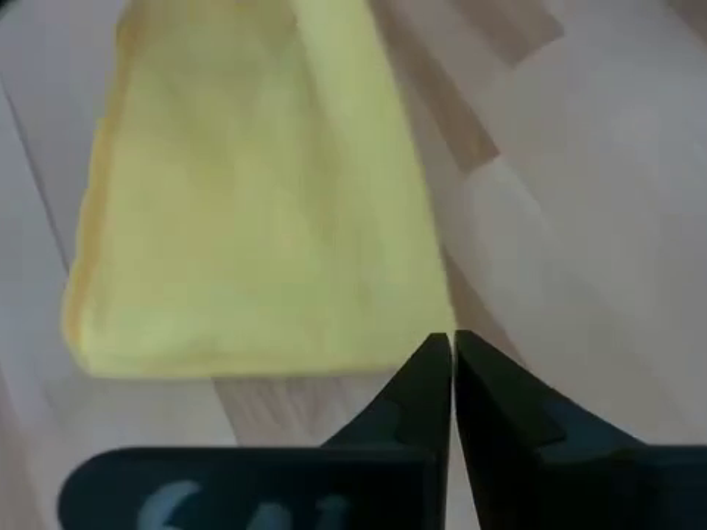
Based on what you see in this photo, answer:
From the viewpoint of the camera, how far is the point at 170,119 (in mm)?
208

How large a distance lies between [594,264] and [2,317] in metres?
0.244

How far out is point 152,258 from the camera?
0.197 meters

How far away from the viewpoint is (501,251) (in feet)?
0.511

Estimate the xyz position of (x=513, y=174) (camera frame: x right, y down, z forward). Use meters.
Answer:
(0.055, -0.031, 0.160)

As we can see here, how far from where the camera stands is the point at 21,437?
0.206 metres

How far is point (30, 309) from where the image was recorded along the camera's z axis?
219 mm

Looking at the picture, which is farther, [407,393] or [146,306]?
[146,306]

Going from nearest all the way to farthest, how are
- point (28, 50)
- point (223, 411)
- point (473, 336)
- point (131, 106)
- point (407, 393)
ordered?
point (407, 393) < point (473, 336) < point (223, 411) < point (131, 106) < point (28, 50)

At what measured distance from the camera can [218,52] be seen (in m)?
0.205

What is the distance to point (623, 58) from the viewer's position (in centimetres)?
15.5

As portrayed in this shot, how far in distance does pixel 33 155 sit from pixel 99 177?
5.3 cm

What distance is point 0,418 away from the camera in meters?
0.212

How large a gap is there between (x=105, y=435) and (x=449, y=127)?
0.176 metres

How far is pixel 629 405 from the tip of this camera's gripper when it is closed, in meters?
0.069

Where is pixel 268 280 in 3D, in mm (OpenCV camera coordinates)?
(-31, 6, 181)

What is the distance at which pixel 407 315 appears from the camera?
16.1 centimetres

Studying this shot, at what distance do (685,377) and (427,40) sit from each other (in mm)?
147

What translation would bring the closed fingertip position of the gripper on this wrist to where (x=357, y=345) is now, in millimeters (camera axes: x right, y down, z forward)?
(-20, 7, 57)

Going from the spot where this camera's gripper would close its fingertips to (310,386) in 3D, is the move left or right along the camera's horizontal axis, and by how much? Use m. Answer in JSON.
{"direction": "left", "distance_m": 0.036}

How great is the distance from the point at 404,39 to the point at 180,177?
4.14 inches

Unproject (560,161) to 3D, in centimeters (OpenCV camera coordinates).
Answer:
(7.0, -3.5, 15.5)

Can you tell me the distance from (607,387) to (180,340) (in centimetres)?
15.0

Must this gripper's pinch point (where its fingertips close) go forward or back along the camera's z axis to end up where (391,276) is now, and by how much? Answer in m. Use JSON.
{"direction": "forward", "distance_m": 0.058}

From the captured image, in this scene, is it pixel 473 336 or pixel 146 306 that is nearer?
pixel 473 336

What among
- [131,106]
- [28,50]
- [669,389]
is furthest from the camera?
[28,50]

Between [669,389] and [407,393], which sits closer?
[407,393]
